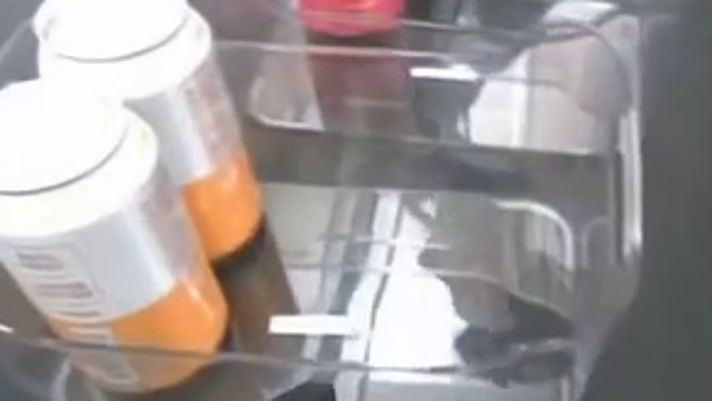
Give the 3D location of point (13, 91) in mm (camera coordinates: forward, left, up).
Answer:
(311, 117, 37)

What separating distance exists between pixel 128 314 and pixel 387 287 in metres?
0.135

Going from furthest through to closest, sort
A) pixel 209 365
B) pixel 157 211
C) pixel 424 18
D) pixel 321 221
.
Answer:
pixel 424 18 → pixel 321 221 → pixel 209 365 → pixel 157 211

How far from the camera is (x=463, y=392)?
36.1 cm

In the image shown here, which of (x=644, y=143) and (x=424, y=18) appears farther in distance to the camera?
(x=424, y=18)

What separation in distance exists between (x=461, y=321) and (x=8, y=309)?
0.648 feet

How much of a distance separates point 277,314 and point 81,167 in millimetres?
142

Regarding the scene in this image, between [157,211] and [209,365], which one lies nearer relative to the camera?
[157,211]

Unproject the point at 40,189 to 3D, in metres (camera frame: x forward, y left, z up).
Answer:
(0.283, 0.100, 0.002)

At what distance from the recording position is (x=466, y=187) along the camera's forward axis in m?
0.442

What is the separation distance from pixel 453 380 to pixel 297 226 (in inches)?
5.00

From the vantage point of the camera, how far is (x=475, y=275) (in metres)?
0.408

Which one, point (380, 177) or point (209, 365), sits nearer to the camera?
point (209, 365)

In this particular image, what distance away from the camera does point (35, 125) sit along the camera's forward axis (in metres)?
0.300

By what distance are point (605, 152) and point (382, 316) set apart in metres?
0.157

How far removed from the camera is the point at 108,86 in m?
0.330

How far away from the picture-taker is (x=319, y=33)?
20.20 inches

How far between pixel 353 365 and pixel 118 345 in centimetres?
9.4

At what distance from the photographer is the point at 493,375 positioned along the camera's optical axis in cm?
36.5

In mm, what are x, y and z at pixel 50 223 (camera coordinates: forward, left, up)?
(287, 99, -9)

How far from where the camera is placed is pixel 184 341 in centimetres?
34.7

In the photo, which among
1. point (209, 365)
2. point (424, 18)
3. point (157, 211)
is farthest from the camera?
point (424, 18)

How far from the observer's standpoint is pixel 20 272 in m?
0.305
